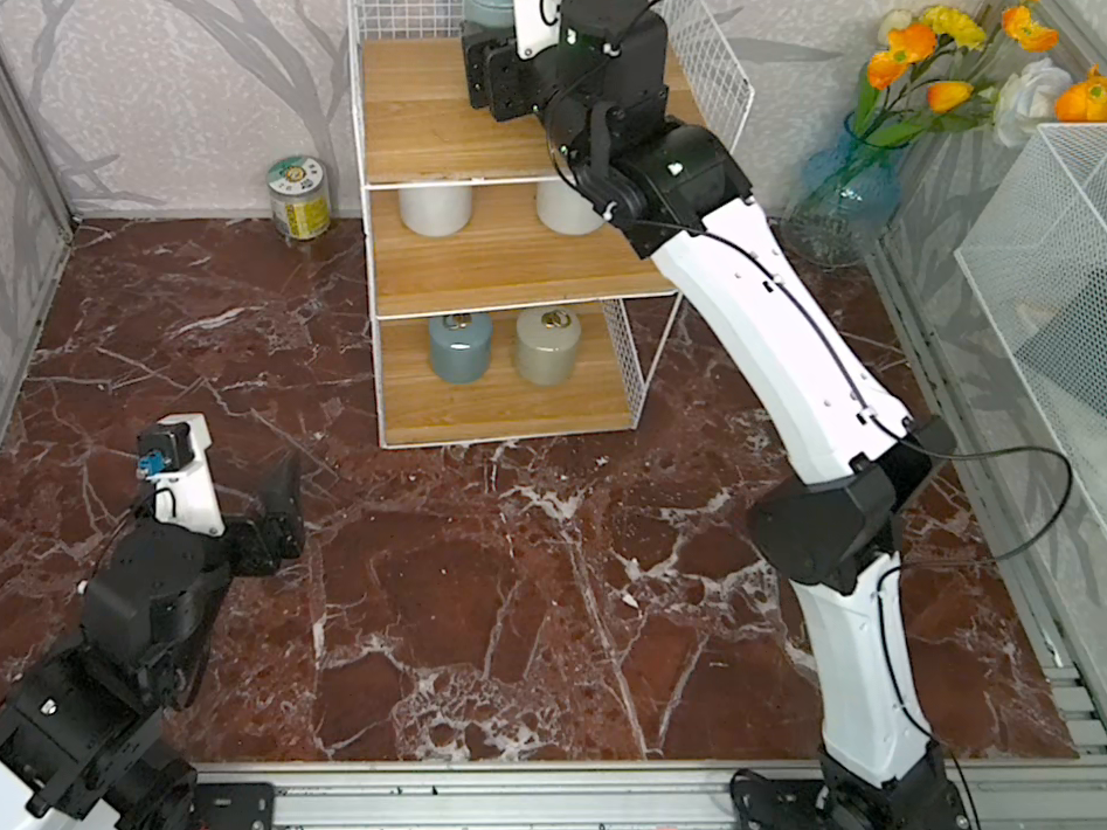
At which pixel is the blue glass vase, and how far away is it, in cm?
(843, 206), 112.6 cm
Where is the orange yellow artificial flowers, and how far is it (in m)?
(935, 69), 1.058 m
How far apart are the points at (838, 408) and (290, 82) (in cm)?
80.2
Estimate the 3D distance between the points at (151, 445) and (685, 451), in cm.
62.7
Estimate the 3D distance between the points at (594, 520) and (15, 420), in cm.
68.6
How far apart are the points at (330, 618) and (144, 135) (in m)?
0.683
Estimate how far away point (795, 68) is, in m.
1.100
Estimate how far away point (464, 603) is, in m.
0.886
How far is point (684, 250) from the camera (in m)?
0.542
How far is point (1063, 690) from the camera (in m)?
0.847
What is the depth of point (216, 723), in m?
0.811
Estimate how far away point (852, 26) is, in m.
1.056
